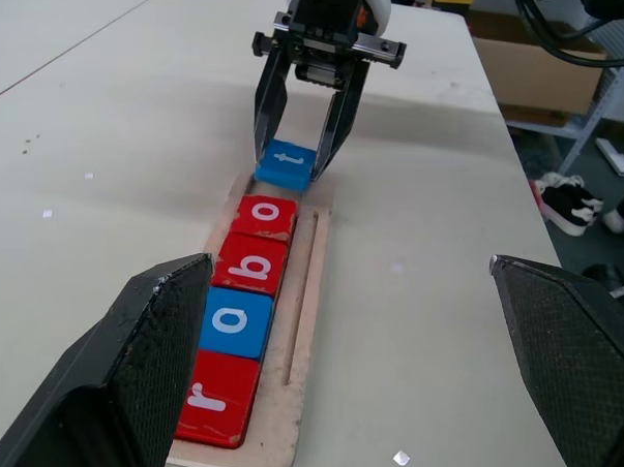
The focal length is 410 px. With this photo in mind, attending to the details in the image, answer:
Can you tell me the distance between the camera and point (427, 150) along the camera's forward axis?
0.303m

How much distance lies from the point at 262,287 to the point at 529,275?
12.2cm

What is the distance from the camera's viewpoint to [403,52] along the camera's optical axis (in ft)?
0.780

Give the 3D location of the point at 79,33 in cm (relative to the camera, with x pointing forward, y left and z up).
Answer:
(40.4, 23.0, 19.9)

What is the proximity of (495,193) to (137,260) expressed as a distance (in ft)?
0.735

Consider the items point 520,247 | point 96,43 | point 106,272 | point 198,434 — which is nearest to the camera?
point 198,434

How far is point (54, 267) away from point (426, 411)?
0.599ft

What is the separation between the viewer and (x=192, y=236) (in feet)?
0.728

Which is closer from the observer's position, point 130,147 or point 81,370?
point 81,370

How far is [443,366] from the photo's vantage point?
0.176 meters

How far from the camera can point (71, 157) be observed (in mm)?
259

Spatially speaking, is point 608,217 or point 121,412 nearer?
point 121,412

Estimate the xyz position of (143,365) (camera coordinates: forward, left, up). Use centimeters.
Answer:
(6.6, 2.7, -2.1)

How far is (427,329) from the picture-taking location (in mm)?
189

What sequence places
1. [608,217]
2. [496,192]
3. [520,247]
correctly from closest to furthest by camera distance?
[520,247] → [496,192] → [608,217]

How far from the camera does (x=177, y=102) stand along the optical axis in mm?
321

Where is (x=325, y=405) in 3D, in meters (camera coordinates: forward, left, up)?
(0.159, -0.005, -0.068)

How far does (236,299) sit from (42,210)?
12.9 centimetres

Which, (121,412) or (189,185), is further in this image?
(189,185)

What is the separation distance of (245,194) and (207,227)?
0.093ft

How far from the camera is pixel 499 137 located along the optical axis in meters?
0.326

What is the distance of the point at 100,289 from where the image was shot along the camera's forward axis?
19.0 centimetres

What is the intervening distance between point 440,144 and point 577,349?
26.2cm
